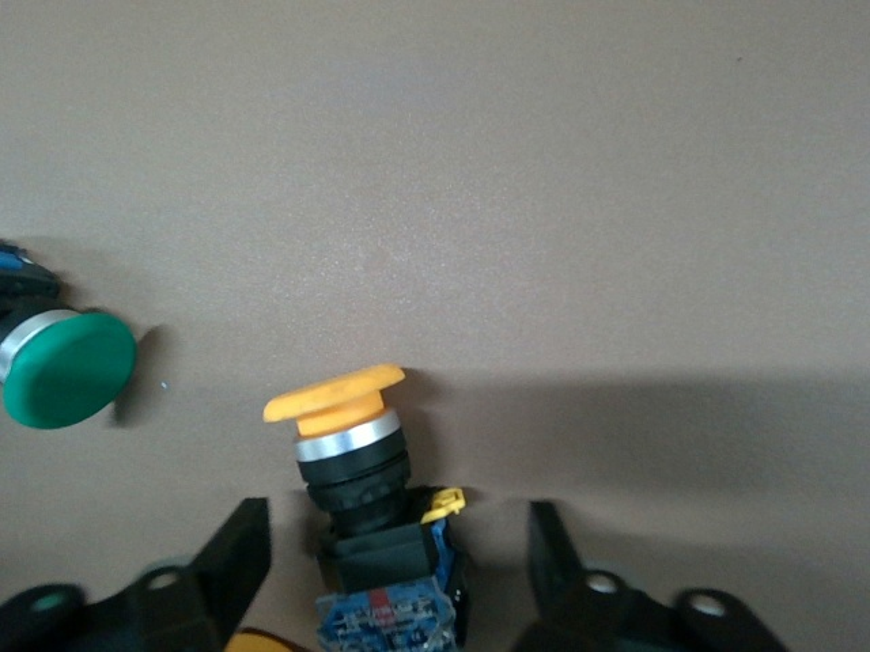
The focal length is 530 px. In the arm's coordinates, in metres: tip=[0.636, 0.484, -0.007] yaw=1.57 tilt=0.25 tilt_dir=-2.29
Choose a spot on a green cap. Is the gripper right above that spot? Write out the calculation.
Green cap: pixel (71, 370)
Going straight down, the gripper lands at: (403, 519)
Offset right in the picture ≈ -0.091 m
Offset up in the picture ≈ 0.048 m
Picture right, in the arm's axes = (cos(yaw), sin(yaw)) = (cos(1.57), sin(1.57)) = (0.001, 1.000)
Picture up, in the arm's axes = (-sin(yaw), cos(yaw)) = (-1.000, 0.001)
Move = offset right × picture right + offset up × picture up = -0.091 × (0.001, 1.000) + 0.048 × (-1.000, 0.001) = (-0.048, -0.091) m
Target = tip + move = (0.636, 0.484) + (-0.048, -0.091) = (0.588, 0.393) m
Distance to move = √((-0.048)² + (-0.091)²) = 0.103 m
Lined up (within 0.02 m)? 0.103 ≥ 0.02, so no
